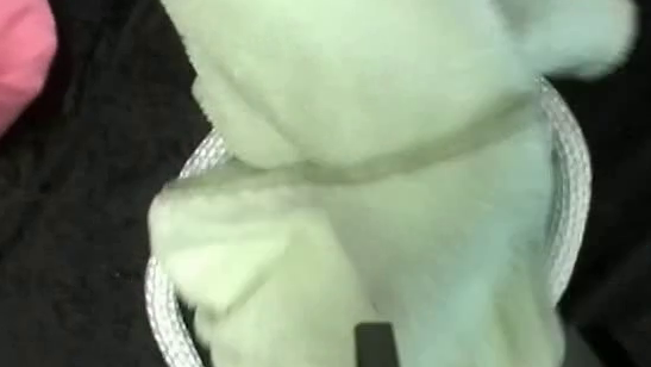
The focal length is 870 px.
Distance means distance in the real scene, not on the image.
1. distance from the point at x=162, y=106 to the point at x=19, y=41? A rough figure will do.
0.06 m
2. From the camera, how far is the point at x=19, y=41? A rough figure will do.
0.33 m
3. the depth at the point at x=69, y=61? A rough figure will do.
0.35 m
